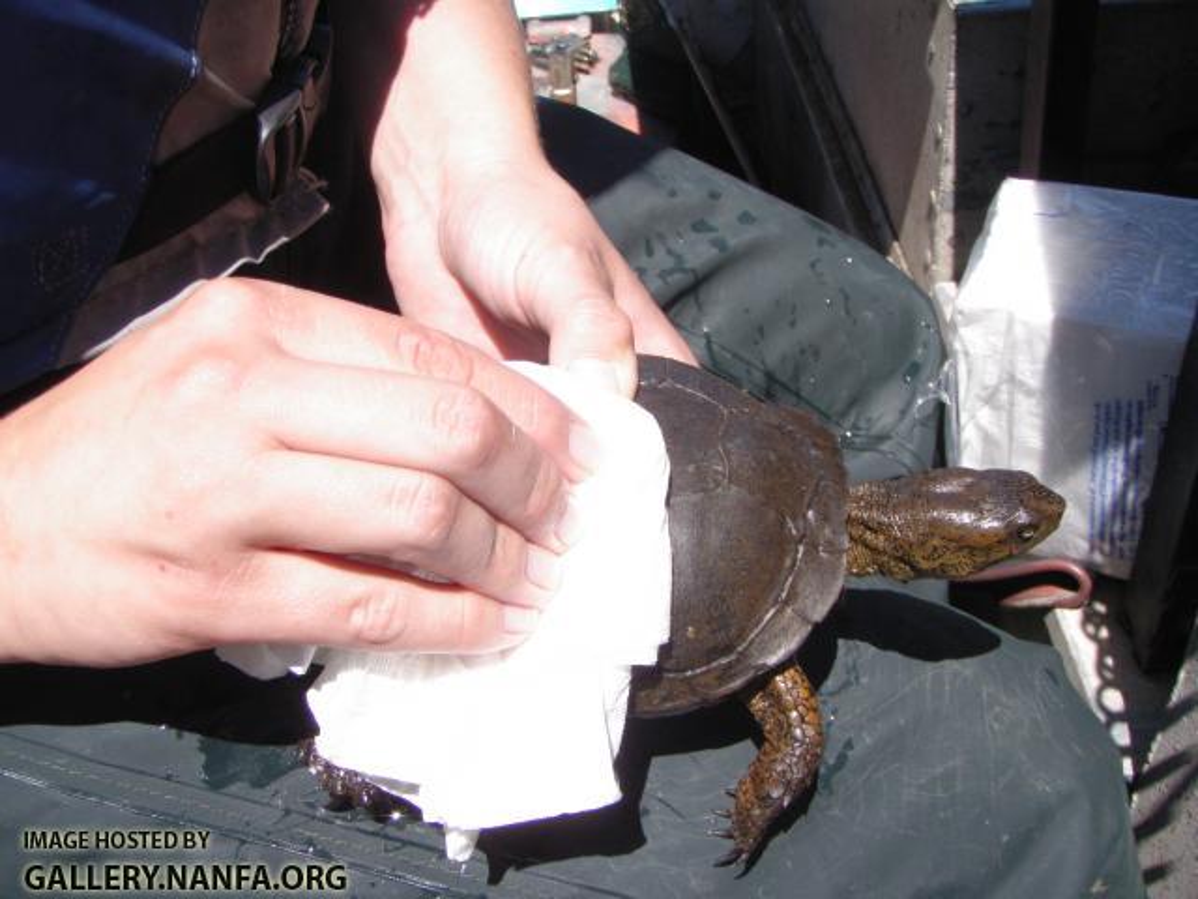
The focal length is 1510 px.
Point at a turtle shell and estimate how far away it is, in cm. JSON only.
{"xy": [740, 536], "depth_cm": 42.6}
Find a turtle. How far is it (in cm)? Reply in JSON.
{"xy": [779, 570], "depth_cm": 43.2}
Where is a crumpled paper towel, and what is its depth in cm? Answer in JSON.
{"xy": [532, 686], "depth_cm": 37.0}
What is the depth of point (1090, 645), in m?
0.558
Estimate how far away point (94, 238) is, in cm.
38.8
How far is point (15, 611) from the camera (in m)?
0.350
